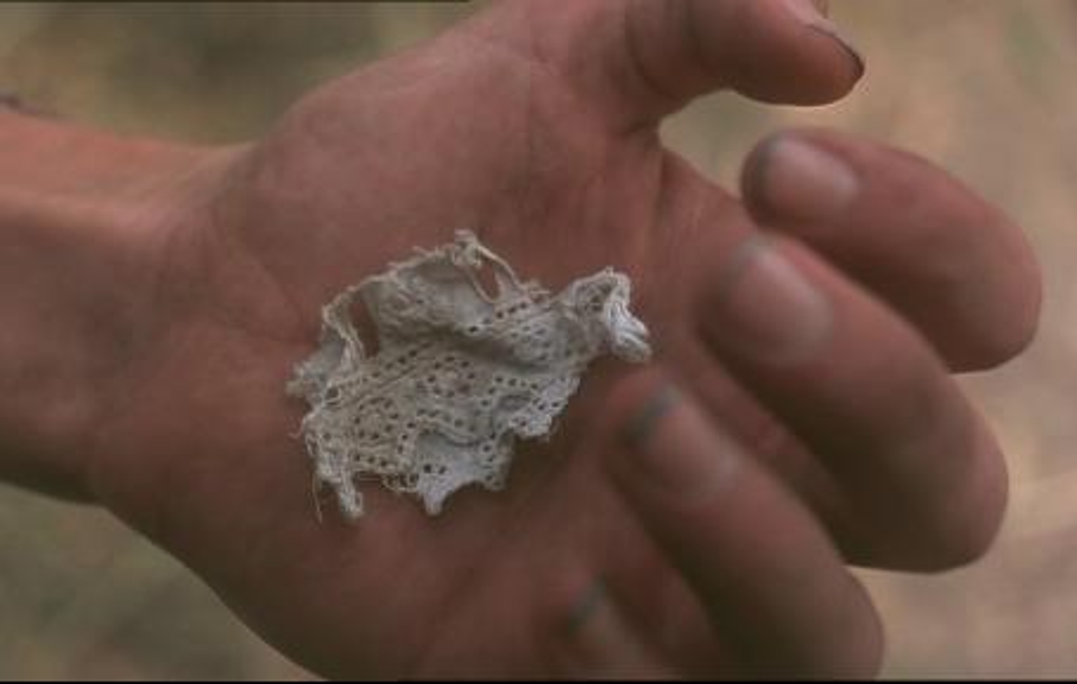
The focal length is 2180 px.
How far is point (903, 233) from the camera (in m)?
0.269
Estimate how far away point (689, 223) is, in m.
0.319
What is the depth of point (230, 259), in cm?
32.7
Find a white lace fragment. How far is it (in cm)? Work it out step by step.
Position in the image: (450, 370)
Edges: (304, 436), (626, 289)
Span in pixels = sqrt((626 - 304)^2 + (436 - 289)^2) = 354 px
Physical span: about 5.0 cm
Depth = focal length * physical span / span in pixels = 2180 * 5.0 / 354 = 30.8 cm
